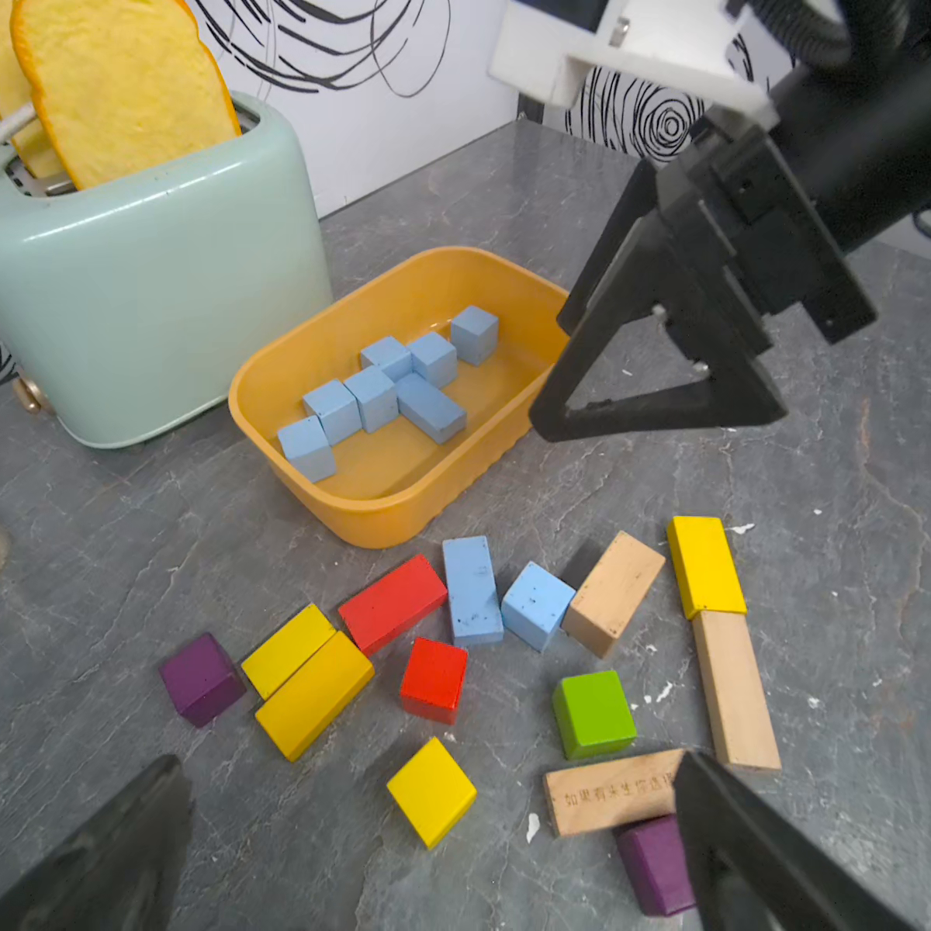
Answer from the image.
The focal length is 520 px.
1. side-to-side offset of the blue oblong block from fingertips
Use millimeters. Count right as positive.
24
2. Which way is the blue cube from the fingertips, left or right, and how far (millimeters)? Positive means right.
58
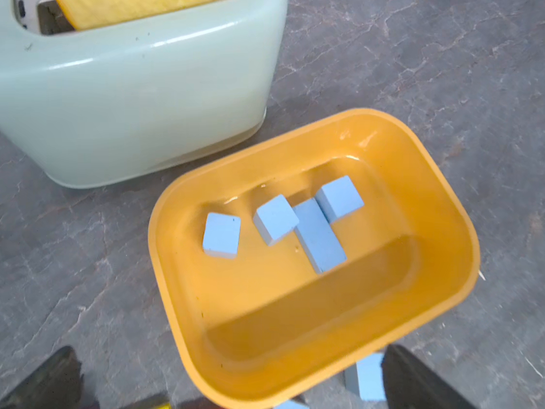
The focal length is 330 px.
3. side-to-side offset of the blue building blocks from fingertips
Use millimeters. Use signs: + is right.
82
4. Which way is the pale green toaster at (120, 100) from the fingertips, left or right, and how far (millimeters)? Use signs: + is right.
-72
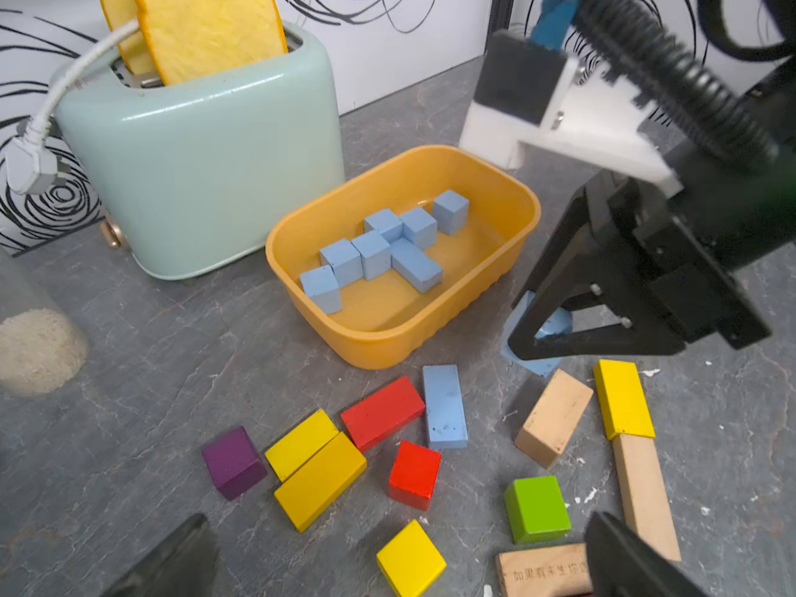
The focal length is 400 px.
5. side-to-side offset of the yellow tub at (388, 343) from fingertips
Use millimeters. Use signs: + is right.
-8
